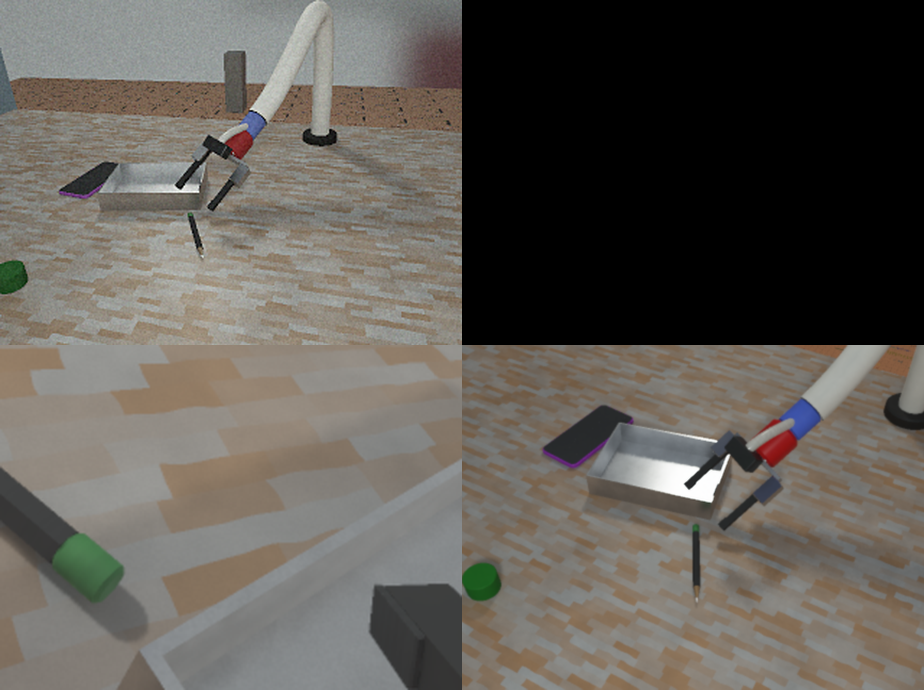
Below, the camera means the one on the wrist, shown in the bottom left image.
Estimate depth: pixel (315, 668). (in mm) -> 126 mm
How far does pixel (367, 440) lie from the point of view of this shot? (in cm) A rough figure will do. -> 19 cm
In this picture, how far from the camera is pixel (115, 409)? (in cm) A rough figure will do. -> 16 cm
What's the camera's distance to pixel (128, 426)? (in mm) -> 153 mm
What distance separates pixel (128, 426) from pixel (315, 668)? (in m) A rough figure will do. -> 0.08 m
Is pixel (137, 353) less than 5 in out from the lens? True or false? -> False
